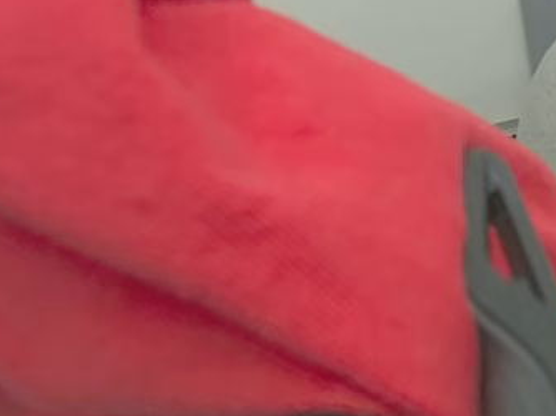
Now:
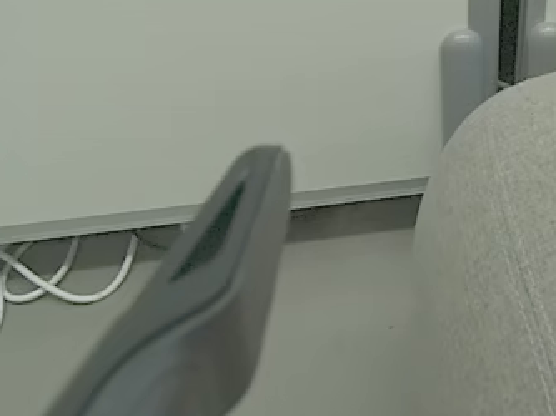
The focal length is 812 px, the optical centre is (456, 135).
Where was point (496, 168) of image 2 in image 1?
out of view
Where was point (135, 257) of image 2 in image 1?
hidden
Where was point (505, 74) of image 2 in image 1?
out of view
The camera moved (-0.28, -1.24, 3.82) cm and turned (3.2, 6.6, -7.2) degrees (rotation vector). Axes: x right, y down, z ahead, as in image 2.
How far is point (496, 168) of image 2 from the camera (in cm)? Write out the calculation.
Match in image 1: out of view, so can't triangulate
Estimated depth ≈ 40.1 cm
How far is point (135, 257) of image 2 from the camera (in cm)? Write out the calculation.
Match in image 1: hidden, so can't triangulate
Estimated depth ≈ 82.5 cm
